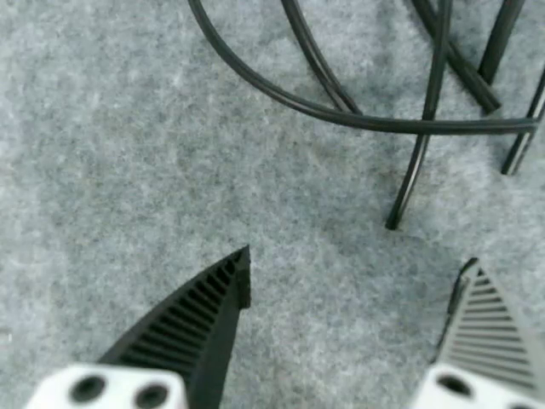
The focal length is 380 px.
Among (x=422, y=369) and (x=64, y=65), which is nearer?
(x=422, y=369)

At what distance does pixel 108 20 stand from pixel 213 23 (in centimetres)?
4.0

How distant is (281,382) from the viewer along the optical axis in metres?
0.128

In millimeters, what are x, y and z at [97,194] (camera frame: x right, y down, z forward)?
(-64, -4, 142)

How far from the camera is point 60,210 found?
14.4 centimetres

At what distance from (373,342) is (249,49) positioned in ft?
0.344

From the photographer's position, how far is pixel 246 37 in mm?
132

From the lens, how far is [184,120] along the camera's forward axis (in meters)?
0.136

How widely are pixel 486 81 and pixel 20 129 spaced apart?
163 millimetres

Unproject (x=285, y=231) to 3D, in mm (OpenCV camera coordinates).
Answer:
(5, 9, 129)

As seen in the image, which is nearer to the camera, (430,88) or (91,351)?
(430,88)

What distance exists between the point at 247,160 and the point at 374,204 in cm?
4.5

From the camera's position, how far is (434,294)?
12.0 centimetres

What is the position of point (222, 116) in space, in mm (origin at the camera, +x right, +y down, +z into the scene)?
(-17, -31, 133)

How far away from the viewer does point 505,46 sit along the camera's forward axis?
11.3 cm

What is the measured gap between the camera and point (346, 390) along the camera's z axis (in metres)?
0.124

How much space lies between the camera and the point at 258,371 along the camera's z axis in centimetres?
12.9

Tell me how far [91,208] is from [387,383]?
0.388 ft

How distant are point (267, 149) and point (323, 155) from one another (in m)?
0.019

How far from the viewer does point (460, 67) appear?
0.389ft
